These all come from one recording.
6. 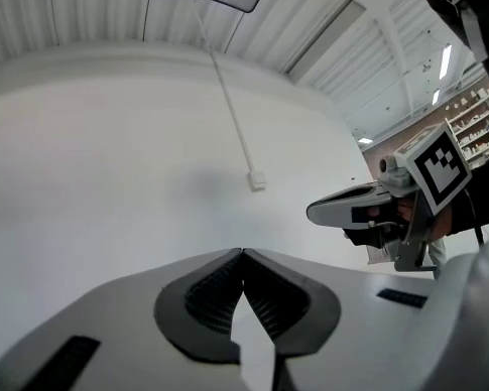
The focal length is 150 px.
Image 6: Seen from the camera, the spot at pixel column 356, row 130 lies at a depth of 3.65 m.
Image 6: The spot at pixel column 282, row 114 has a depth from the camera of 1.09 m.
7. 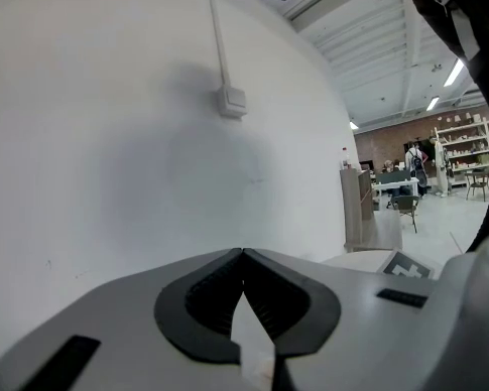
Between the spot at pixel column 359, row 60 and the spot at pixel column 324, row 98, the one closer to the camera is the spot at pixel column 324, row 98.
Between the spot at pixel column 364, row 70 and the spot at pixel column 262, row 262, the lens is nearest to the spot at pixel column 262, row 262.
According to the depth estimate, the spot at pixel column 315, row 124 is 0.86 m from the camera.
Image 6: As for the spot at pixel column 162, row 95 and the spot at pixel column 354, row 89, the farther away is the spot at pixel column 354, row 89.
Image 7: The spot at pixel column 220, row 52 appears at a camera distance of 0.40 m.
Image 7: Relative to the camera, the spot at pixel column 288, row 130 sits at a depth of 0.65 m.
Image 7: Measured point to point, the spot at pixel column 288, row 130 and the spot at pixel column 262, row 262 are 0.68 m apart.
